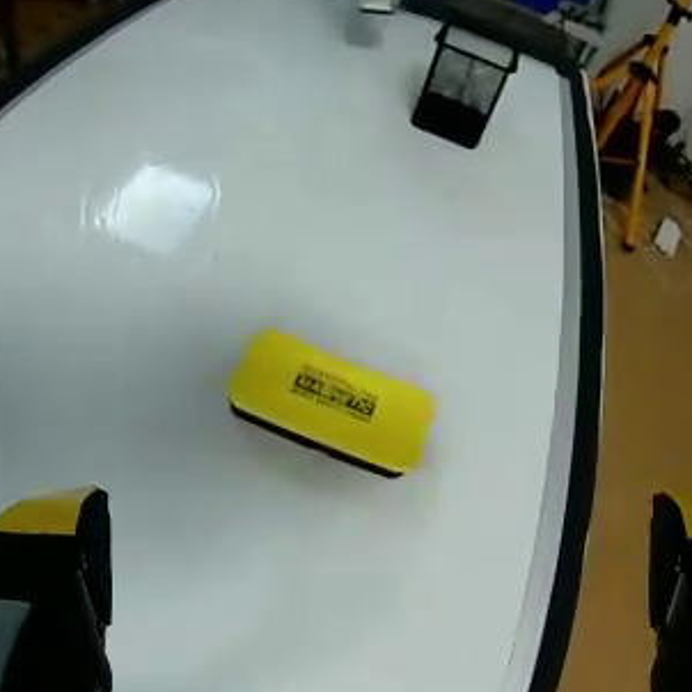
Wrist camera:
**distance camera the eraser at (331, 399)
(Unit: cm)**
25.7 cm

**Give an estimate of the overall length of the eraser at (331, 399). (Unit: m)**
0.112 m

